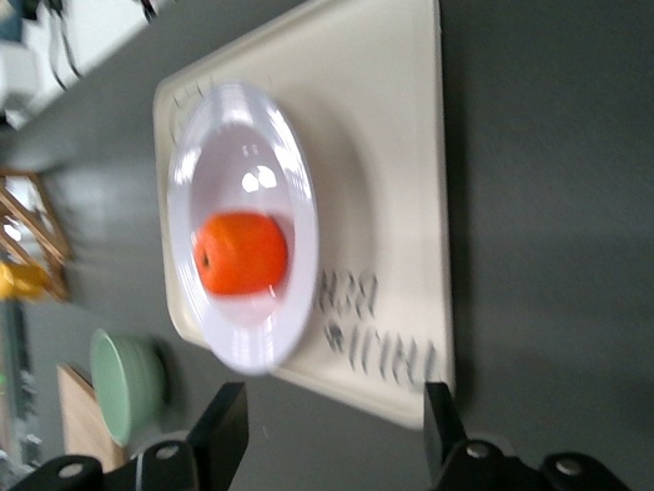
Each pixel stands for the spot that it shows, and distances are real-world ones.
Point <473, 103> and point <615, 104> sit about 7.0 centimeters from each other.
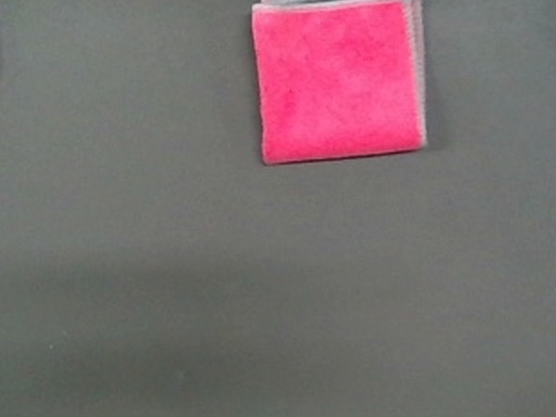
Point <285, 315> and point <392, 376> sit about 10.1 centimeters from each other.
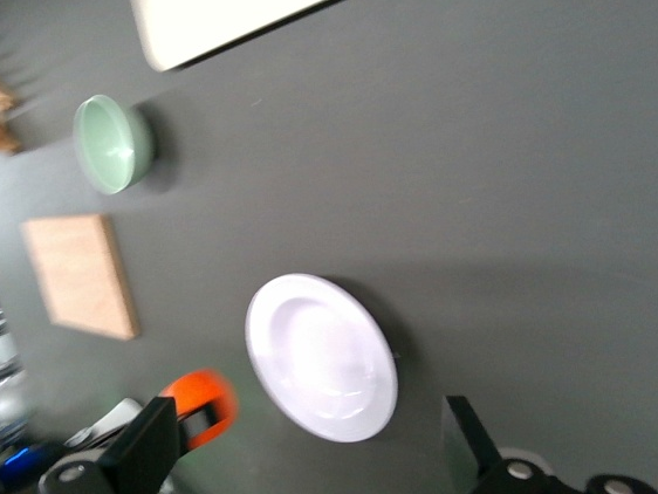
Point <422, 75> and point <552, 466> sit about 40.0 centimeters from each other.
